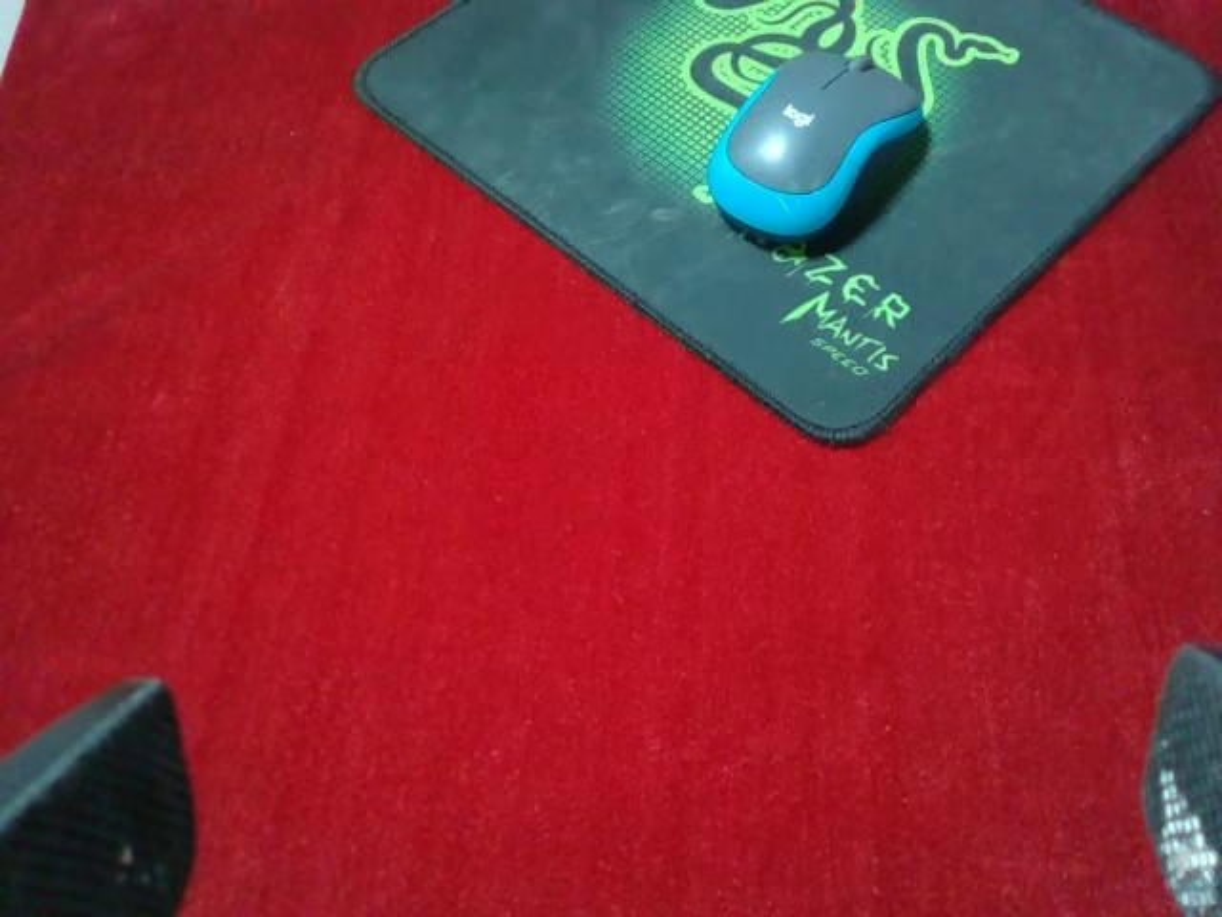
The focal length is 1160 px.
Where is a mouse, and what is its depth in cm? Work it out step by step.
Pixel: (787, 163)
Opposite edges: (730, 223), (877, 67)
Size in pixels = √((877 - 730)² + (223 - 67)²) = 214 px
Actual size ≈ 8.3 cm
Depth = focal length × actual size / size in pixels = 1160 × 8.3 / 214 = 45.0 cm
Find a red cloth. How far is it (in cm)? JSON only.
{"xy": [520, 625], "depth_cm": 37.0}
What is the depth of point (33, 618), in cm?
37.9
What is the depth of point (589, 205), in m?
0.456
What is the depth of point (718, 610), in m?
0.369
